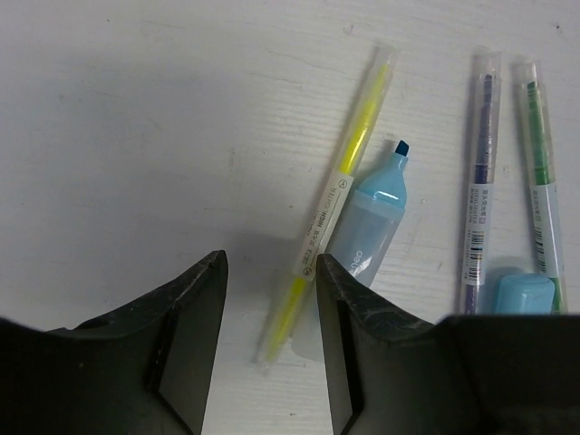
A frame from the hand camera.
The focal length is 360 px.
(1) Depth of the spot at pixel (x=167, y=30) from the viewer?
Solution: About 13.2 centimetres from the camera.
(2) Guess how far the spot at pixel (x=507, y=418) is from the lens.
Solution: It's 2.9 centimetres away.
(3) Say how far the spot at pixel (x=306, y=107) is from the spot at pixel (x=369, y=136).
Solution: ~2.9 centimetres
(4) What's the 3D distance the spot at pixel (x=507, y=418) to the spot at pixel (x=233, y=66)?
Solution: About 13.8 centimetres apart.
